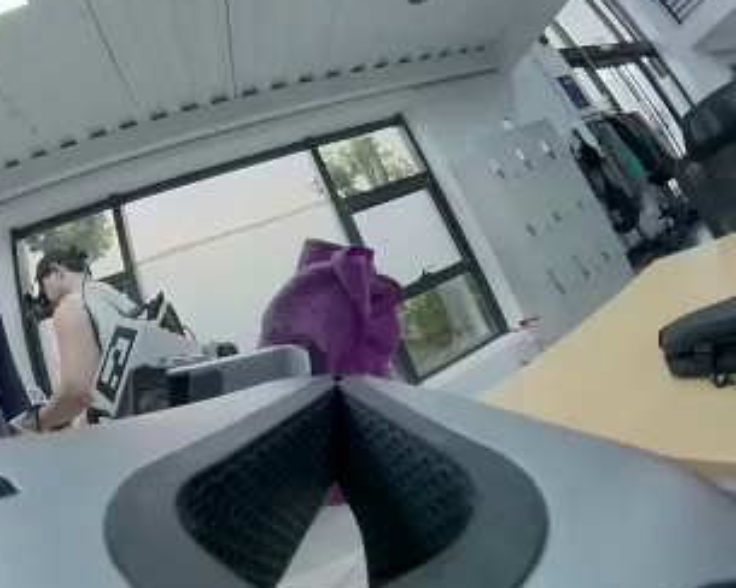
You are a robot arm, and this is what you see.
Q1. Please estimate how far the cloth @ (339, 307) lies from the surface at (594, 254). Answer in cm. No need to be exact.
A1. 299 cm

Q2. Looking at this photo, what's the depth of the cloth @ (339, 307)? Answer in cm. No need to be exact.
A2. 19 cm

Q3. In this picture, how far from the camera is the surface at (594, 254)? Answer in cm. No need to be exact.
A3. 259 cm

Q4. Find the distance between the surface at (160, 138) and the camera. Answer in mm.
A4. 2262 mm

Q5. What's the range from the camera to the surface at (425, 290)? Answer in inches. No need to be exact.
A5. 120 in

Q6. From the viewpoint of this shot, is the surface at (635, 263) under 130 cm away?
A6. no

